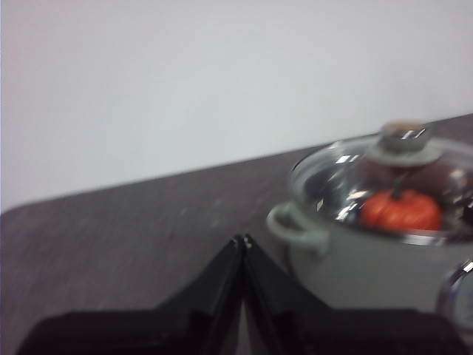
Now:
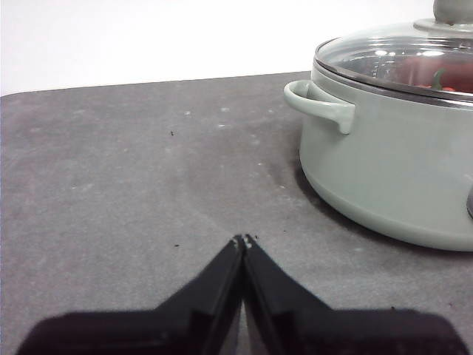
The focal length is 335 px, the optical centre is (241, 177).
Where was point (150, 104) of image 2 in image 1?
[148, 205]
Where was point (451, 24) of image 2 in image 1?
[398, 153]
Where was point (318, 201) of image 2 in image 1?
hidden
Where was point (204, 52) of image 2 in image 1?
[193, 147]
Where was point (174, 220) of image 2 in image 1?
hidden
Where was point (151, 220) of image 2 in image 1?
hidden
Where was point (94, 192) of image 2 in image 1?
hidden
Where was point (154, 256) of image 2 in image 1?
out of view
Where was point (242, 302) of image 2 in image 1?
on the gripper
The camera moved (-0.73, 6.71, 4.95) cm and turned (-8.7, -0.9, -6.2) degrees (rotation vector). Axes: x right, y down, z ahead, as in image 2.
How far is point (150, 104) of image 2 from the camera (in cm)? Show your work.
In image 1: (148, 205)
Lens distortion: small
Without the rotation = (148, 205) rotated by (8.7, 0.9, 6.2) degrees = (154, 144)
Parallax in y = 144 - 104 = 40 px
Pixels from centre = 144 - 177 = -33 px
Depth = (focal length · move down - pixels from centre · move ahead) / parallax = (335 · 6.71 - (-33) · 4.95) / 40 = (2247.85 - (-163.35)) / 40 = 2411.2 / 40 = 60.3 cm
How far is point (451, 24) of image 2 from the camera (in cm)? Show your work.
In image 1: (398, 153)
Lens distortion: small
Without the rotation = (398, 153) rotated by (8.7, 0.9, 6.2) degrees = (412, 119)
Parallax in y = 119 - 24 = 95 px
Pixels from centre = 119 - 177 = -58 px
Depth = (focal length · move down - pixels from centre · move ahead) / parallax = (335 · 6.71 - (-58) · 4.95) / 95 = (2247.85 - (-287.1)) / 95 = 2534.95 / 95 = 26.7 cm
